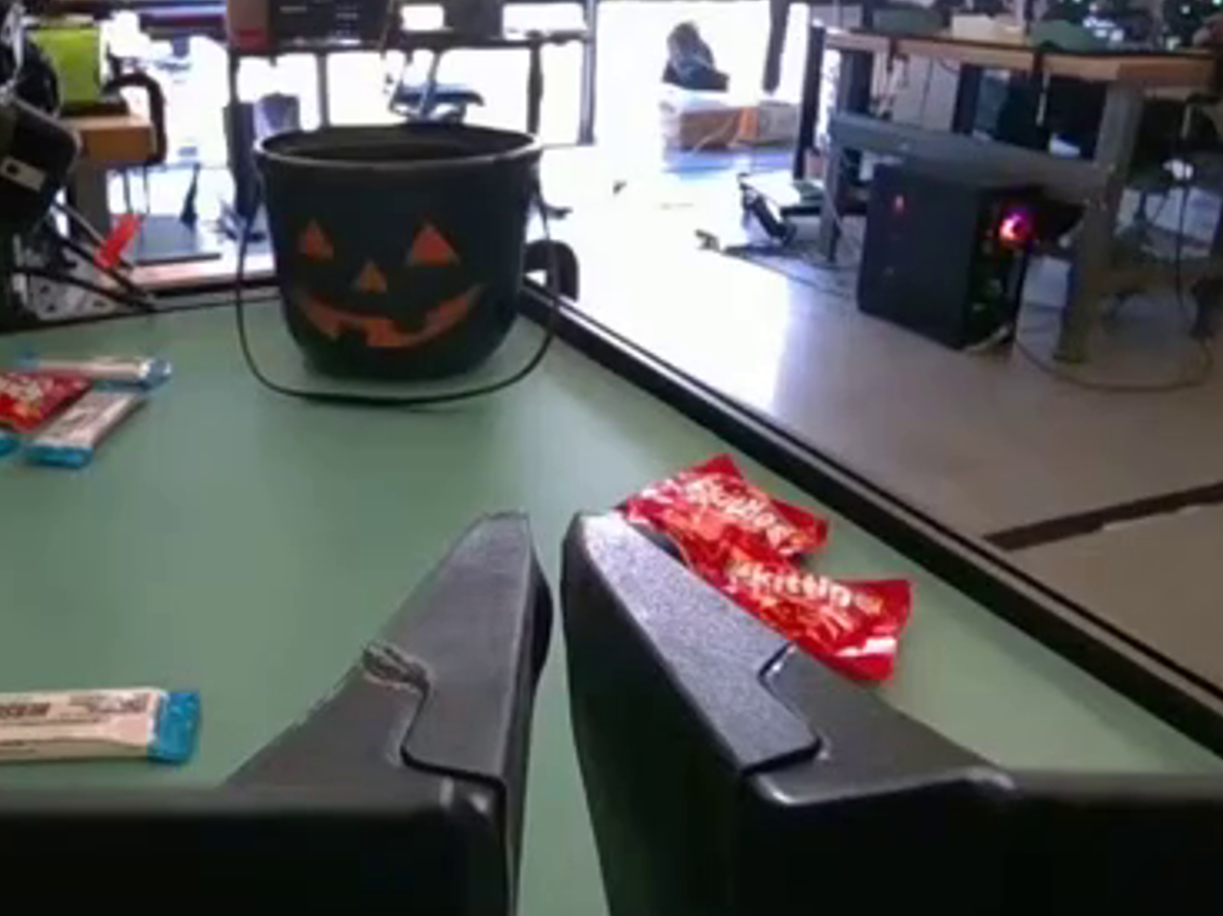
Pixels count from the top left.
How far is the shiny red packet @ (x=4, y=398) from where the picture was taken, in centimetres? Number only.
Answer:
57.8
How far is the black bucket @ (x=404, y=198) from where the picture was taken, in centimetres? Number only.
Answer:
55.6
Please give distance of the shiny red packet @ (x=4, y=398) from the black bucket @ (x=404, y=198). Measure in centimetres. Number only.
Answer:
23.8
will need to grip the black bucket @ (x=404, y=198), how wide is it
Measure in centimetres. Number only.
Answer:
13.8
